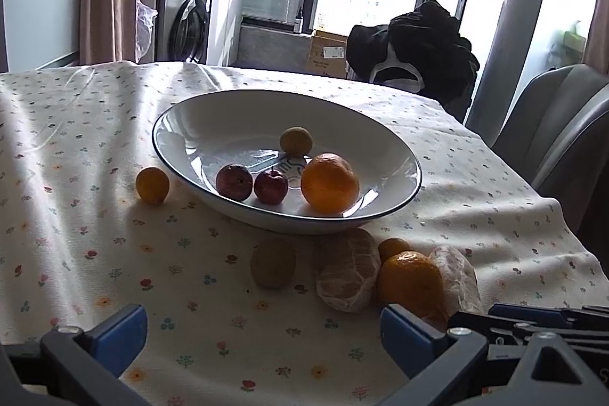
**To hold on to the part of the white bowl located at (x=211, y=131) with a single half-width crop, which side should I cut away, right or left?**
right

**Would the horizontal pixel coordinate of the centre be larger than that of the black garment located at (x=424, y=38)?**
no

